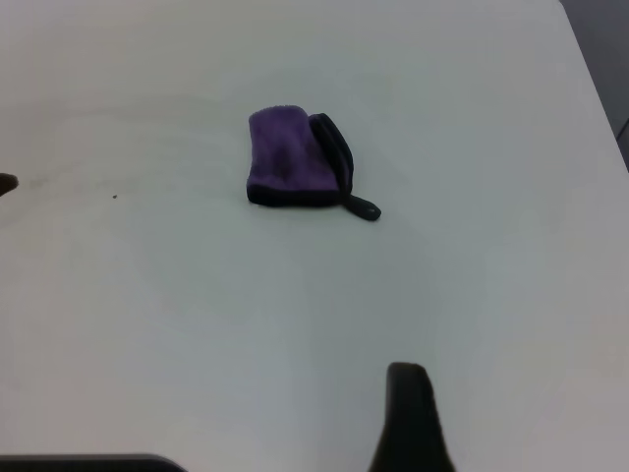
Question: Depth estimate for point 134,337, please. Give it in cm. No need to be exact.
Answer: 50cm

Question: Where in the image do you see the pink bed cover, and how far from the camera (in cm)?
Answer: This photo doesn't show any pink bed cover.

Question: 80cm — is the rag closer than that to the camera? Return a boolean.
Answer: True

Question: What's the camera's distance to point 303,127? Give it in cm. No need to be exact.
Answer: 60cm

